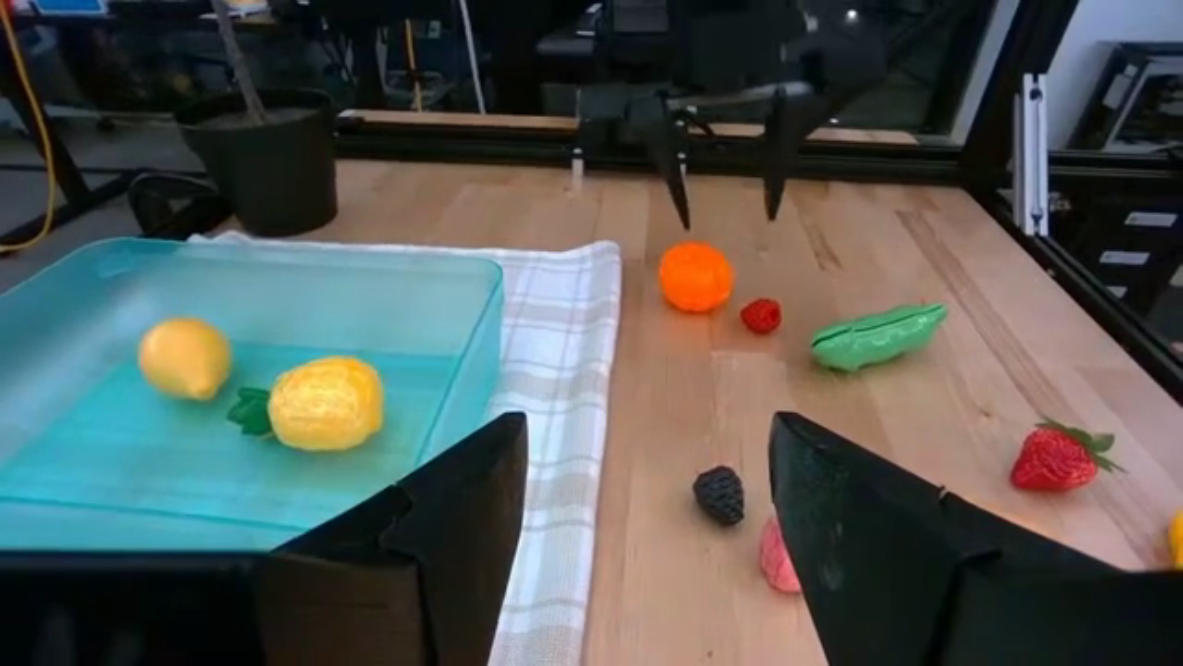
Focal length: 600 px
Measured point to point, the yellow toy pineapple at (318, 409) and the lemon at (182, 345) are 10 centimetres apart.
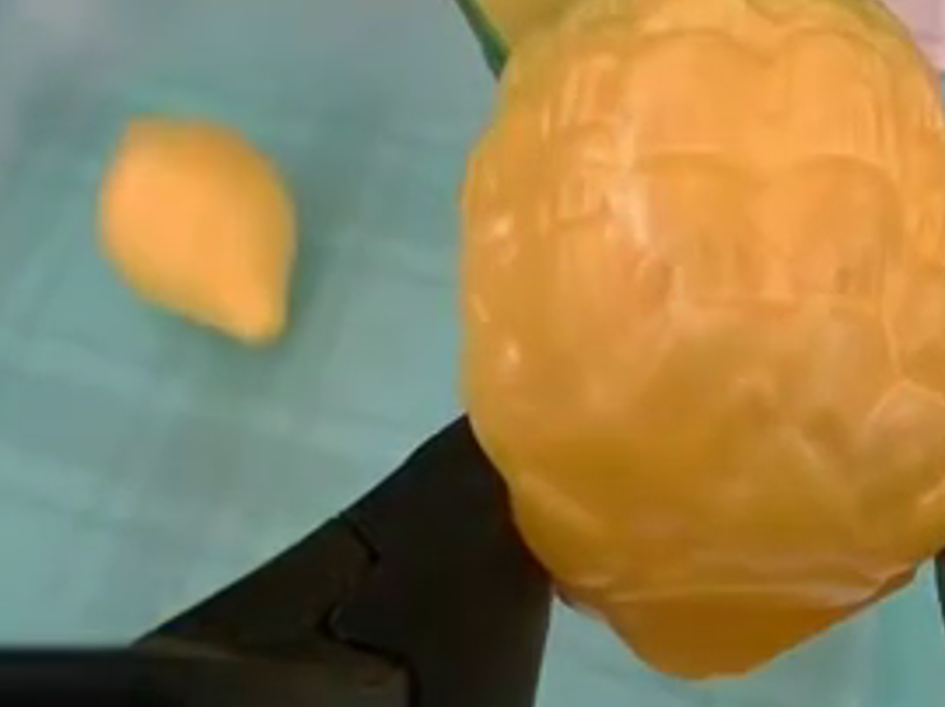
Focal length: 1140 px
Measured point to point, the yellow lemon at (194, 204) and the bumpy yellow fruit at (740, 292) are 22 centimetres apart.
